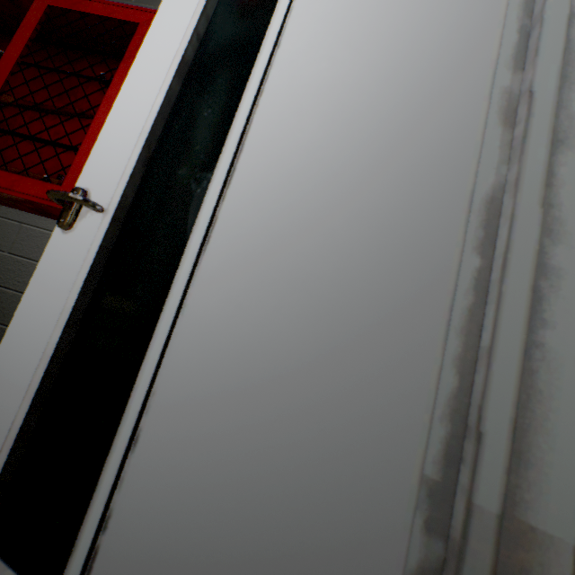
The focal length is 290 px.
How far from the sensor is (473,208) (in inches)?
21.8

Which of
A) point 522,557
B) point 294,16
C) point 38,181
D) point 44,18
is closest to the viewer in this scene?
point 522,557

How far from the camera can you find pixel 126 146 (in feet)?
2.60

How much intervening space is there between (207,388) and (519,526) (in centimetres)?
55

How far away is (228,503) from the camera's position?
0.47 metres

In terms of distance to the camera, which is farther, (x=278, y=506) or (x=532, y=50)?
(x=532, y=50)

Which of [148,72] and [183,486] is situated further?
[148,72]

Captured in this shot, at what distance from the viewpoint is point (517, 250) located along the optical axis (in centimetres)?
50

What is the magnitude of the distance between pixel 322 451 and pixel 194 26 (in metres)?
1.12

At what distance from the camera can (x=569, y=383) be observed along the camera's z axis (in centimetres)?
48

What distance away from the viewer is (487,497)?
0.43 meters

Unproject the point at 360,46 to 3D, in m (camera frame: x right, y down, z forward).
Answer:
(0.16, -0.54, 0.65)

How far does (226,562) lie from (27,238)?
1.74m

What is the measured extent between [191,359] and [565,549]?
0.67 meters

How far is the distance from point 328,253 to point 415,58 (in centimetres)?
46

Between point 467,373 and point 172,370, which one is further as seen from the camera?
point 172,370

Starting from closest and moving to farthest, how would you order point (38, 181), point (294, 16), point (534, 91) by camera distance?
point (534, 91) < point (294, 16) < point (38, 181)

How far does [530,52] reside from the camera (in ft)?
1.97

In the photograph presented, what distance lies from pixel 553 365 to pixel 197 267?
0.68 meters

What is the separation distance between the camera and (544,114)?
552 mm

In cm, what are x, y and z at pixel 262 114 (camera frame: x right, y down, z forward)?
(-6, -41, 68)

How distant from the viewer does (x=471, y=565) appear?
0.41 meters

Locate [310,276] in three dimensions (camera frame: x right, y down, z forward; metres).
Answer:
(0.04, -0.02, 0.54)
